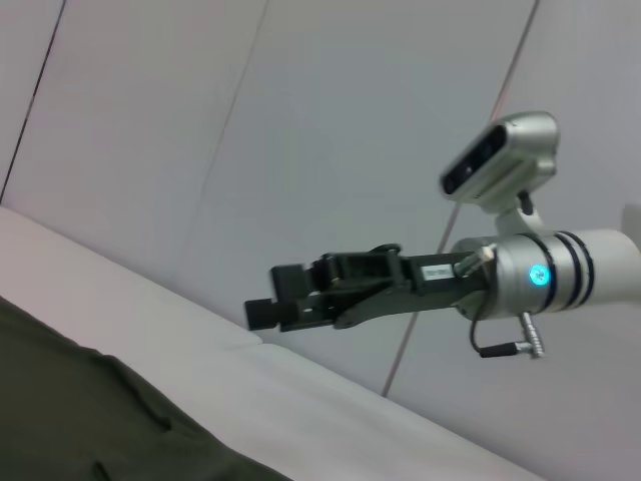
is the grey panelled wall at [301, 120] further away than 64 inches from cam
Nope
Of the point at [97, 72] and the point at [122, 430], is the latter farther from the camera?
Nope
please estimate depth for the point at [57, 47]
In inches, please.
42.2 inches
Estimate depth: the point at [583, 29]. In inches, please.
29.7 inches
